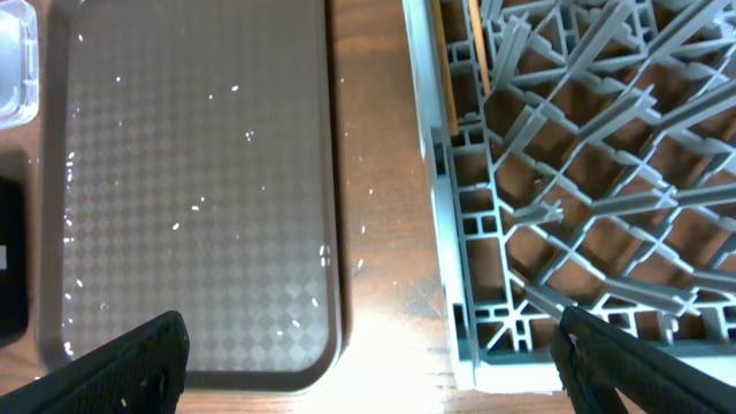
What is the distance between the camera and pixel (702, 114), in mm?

227

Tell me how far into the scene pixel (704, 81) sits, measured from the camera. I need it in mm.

252

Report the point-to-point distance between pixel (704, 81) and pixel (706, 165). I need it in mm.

57

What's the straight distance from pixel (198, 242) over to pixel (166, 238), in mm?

34

